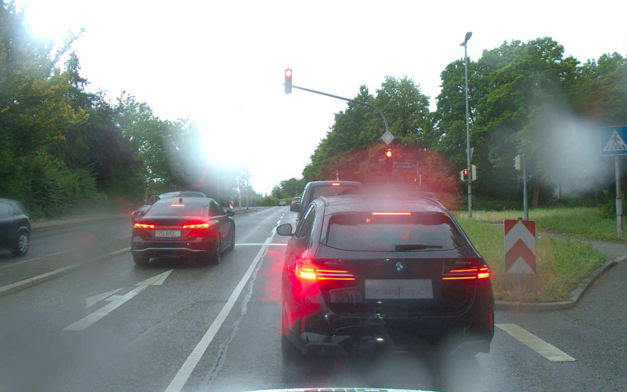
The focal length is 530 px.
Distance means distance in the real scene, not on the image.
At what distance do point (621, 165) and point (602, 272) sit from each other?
12172 mm

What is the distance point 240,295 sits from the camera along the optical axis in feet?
26.7

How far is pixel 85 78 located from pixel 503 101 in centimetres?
3219

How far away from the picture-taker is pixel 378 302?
4147mm

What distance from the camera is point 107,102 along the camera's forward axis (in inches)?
1610

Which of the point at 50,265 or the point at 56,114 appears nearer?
the point at 50,265

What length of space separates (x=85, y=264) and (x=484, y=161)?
42.5 meters

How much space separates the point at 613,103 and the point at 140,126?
2513 inches

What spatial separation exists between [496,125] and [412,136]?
50.8ft

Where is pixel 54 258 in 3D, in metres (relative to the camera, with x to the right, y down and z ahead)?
(-5.95, 1.40, 11.87)

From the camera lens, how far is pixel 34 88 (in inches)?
1011

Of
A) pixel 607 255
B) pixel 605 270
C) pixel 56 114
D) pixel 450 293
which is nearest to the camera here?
pixel 450 293

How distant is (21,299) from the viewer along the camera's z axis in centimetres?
783

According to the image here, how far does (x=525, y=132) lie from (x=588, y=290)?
12847mm

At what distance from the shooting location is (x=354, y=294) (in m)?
4.16

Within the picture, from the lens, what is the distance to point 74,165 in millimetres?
36176

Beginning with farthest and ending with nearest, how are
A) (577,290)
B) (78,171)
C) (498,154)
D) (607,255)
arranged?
(498,154)
(78,171)
(607,255)
(577,290)

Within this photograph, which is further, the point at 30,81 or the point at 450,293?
the point at 30,81

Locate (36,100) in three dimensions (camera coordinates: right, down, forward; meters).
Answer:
(-15.02, -4.67, 28.07)

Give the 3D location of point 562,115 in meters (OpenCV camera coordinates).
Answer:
(8.60, -2.59, 18.63)

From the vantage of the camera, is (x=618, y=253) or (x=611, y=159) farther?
(x=611, y=159)

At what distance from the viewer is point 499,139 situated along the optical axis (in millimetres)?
46328

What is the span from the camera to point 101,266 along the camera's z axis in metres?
11.0
